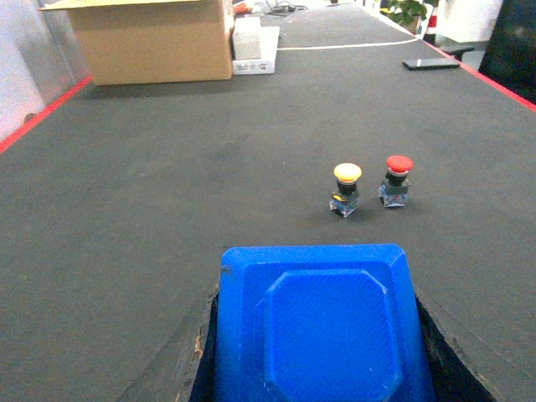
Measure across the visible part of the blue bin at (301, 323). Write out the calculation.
Real span ≈ 4.7 cm
Edges: (218, 323), (419, 323)
Apparent span = 419 - 218 = 201 px
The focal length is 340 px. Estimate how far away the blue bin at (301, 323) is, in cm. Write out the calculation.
Depth = focal length * real span / apparent span = 340 * 4.7 / 201 = 8.0 cm
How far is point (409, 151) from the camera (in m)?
0.700
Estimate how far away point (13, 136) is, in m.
0.865
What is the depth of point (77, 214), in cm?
58.7
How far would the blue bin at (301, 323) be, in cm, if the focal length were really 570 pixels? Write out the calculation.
Depth = focal length * real span / apparent span = 570 * 4.7 / 201 = 13.3 cm
